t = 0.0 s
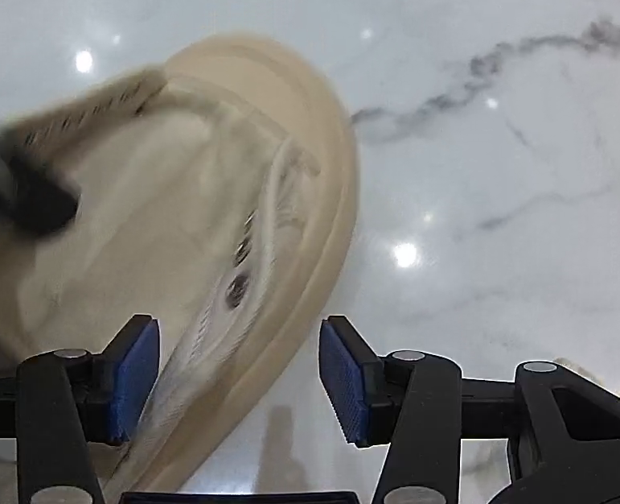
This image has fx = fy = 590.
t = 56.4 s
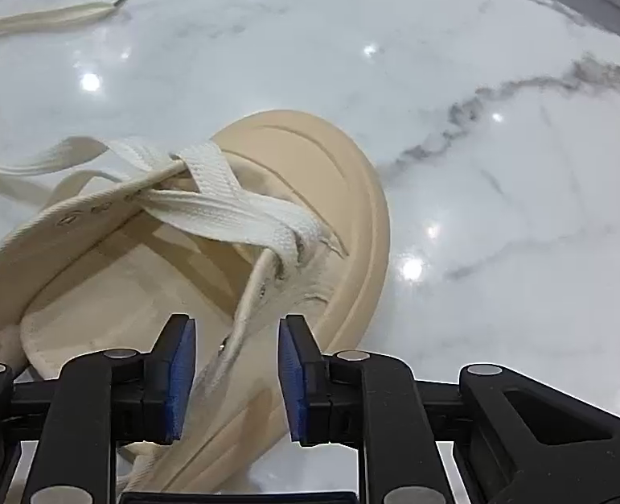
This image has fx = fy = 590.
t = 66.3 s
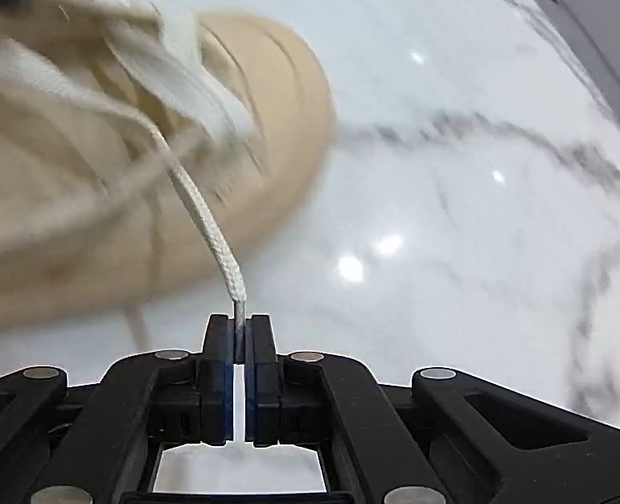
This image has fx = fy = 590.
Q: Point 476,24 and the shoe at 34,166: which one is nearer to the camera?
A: the shoe at 34,166
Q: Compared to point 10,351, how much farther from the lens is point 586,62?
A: 44.0 in
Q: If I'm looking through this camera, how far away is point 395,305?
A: 11.9 in
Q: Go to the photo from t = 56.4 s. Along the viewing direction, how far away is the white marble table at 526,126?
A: 14.7 in
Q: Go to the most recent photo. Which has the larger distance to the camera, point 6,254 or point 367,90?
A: point 367,90
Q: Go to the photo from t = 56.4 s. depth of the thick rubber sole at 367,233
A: 9.6 in
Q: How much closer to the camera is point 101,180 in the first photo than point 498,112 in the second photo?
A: 7.5 in
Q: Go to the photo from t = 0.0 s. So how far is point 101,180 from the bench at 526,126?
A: 9.6 in
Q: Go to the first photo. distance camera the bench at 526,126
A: 12.9 in
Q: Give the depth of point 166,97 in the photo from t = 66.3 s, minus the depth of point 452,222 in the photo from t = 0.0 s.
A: -3.8 in
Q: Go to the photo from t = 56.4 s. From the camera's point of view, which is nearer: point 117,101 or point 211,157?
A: point 211,157
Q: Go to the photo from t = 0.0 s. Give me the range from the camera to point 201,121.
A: 8.1 in
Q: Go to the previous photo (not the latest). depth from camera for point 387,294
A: 11.4 in
